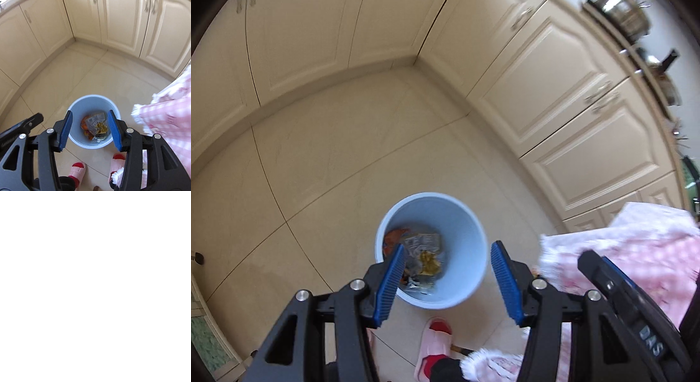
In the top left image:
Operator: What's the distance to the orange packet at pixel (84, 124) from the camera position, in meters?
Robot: The camera is 0.562 m from the orange packet at pixel (84, 124).
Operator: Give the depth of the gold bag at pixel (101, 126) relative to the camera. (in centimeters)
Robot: Around 52.2 cm.
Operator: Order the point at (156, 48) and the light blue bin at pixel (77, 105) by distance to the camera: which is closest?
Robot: The light blue bin at pixel (77, 105) is closest.
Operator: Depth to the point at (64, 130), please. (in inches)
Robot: 3.3 in from the camera.
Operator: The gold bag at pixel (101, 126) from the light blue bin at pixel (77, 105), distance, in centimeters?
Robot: I get 18.7 cm.
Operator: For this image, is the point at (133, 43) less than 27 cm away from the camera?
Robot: No.
